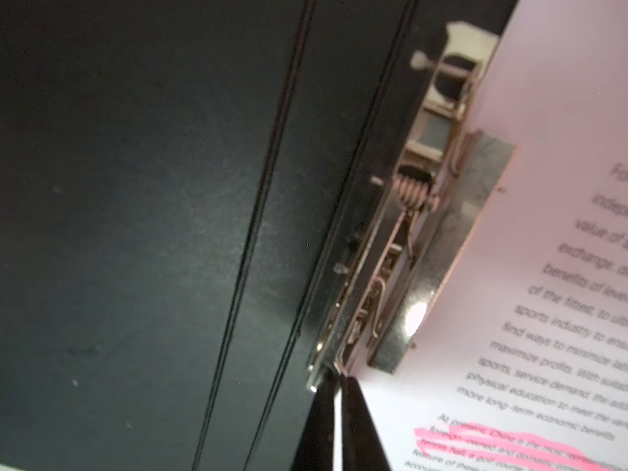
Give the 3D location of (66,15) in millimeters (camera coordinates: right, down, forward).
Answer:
(-54, -45, 70)

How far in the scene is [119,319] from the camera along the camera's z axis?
0.11m

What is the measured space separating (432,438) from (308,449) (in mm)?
66

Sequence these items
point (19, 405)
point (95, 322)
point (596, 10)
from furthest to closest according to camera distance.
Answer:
point (19, 405) → point (95, 322) → point (596, 10)

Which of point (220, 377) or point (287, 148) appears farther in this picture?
point (220, 377)

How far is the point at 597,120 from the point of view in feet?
0.21

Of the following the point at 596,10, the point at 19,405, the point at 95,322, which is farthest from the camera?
the point at 19,405

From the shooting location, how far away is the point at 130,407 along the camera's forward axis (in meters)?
0.13

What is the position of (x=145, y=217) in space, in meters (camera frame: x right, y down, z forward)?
(-0.046, -0.005, 0.091)

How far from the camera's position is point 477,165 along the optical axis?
0.07 meters

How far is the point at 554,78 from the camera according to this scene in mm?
61

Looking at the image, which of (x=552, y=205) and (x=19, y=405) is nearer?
(x=552, y=205)

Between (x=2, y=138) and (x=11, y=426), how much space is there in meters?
0.12

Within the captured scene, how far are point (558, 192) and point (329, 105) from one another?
5.8cm

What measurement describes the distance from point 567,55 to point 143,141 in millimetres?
97

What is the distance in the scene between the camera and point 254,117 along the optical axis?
0.07 meters

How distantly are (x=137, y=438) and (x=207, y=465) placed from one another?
3.0 cm

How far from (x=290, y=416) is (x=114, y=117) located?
0.11 meters

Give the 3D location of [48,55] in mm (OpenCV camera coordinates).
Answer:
(-60, -39, 74)

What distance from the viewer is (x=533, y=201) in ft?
0.24

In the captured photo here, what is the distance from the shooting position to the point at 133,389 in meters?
0.12

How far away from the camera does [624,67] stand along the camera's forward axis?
0.193 feet

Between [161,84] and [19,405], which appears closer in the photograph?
[161,84]
